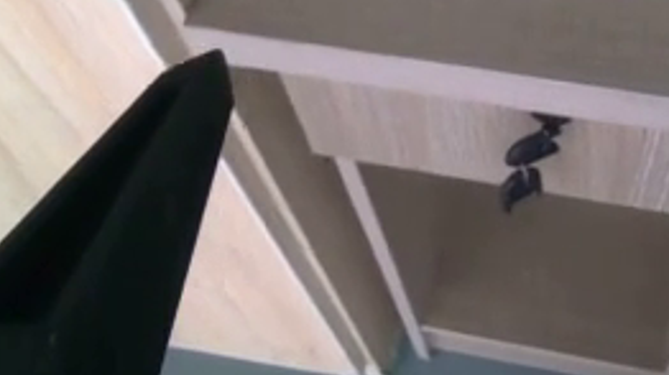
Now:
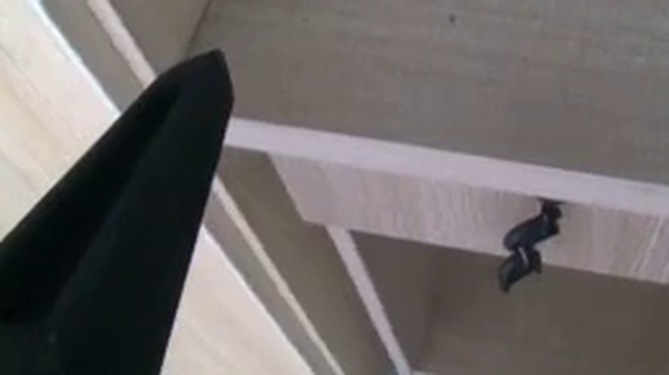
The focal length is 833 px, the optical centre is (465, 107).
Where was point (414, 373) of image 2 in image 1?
[422, 327]
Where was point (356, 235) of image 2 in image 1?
[363, 168]
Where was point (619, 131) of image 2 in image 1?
[616, 47]
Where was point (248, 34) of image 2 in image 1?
out of view
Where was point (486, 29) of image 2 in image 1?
out of view
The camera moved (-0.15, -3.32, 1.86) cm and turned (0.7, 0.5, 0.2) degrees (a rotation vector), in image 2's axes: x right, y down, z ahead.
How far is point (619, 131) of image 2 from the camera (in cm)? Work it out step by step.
Same point in image 1: (616, 47)
Lens distortion: small
Corrected for the turn = (616, 47) rotated by (-0.7, -0.5, -0.2) degrees = (608, 57)
Shift in y = 57 - 131 = -74 px
Pixels from centre = 57 - 107 = -50 px
Depth = (focal length * move down - pixels from centre * move ahead) / shift = (833 * (-3.32) - (-50) * 1.86) / (-74) = (-2765.56 - (-93)) / (-74) = -2672.56 / (-74) = 36.1 cm
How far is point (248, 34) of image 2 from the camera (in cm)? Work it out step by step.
Same point in image 1: out of view, so can't triangulate
Depth: about 39.1 cm
